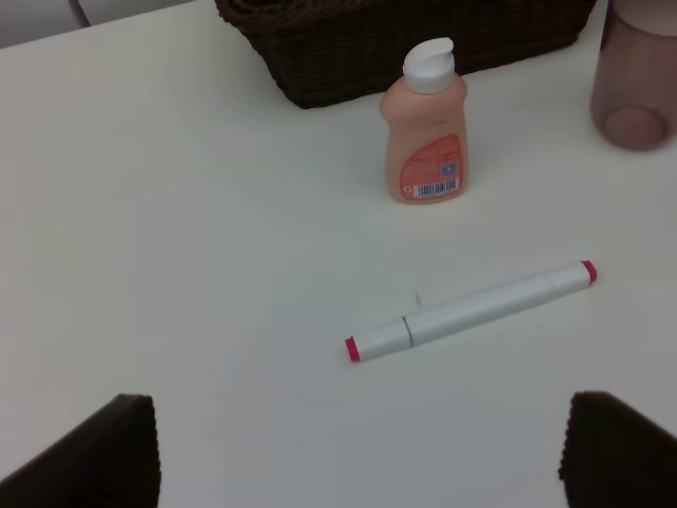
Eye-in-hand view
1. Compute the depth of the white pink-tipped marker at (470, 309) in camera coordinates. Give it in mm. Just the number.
383
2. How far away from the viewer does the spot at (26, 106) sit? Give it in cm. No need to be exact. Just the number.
55
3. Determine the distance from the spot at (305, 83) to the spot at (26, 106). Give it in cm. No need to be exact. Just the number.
24
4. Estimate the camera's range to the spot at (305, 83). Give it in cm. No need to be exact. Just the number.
48
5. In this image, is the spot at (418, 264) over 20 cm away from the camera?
Yes
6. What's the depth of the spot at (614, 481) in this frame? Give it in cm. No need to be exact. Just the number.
10
